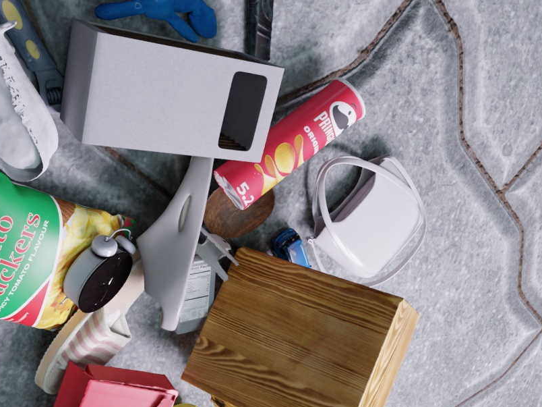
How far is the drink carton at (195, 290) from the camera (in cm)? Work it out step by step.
Edge pixels: (198, 256), (180, 334)
True size parallel to the image plane ~ 12.3 cm
Apparent size = sqrt((198 - 180)**2 + (334 - 256)**2) = 80 px
Focal length ~ 620 px
Distance = focal length * true size / apparent size = 620 * 12.3 / 80 = 95.3 cm
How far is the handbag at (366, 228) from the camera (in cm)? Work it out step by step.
Edge pixels: (372, 159), (372, 286)
True size parallel to the image plane ~ 20.8 cm
Apparent size = 286 - 159 = 127 px
Distance = focal length * true size / apparent size = 620 * 20.8 / 127 = 101.5 cm
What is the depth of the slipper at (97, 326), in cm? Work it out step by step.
Edge pixels: (35, 383), (143, 276)
True size parallel to the image plane ~ 21.8 cm
Apparent size = sqrt((143 - 35)**2 + (383 - 276)**2) = 152 px
Distance = focal length * true size / apparent size = 620 * 21.8 / 152 = 88.9 cm
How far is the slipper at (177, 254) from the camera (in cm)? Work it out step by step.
Edge pixels: (205, 157), (163, 329)
True size parallel to the image plane ~ 23.9 cm
Apparent size = sqrt((205 - 163)**2 + (329 - 157)**2) = 177 px
Distance = focal length * true size / apparent size = 620 * 23.9 / 177 = 83.7 cm
